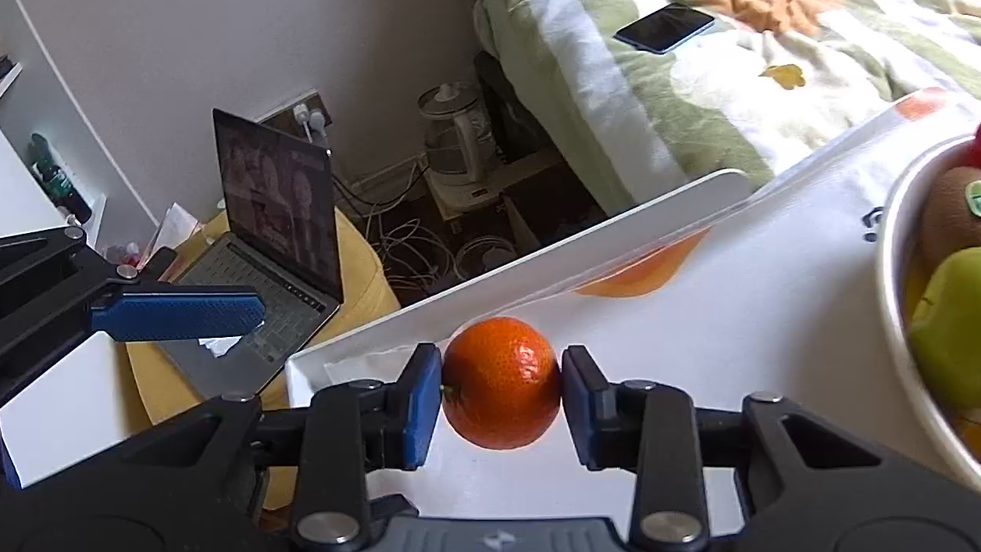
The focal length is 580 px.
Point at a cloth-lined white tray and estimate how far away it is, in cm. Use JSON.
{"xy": [365, 338], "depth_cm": 20.7}
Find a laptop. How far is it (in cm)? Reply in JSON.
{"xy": [279, 241], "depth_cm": 76.7}
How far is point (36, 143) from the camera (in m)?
0.94
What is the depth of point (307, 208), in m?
0.69
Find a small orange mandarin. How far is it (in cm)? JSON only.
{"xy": [501, 383], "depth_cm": 13.6}
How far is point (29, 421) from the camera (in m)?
0.53
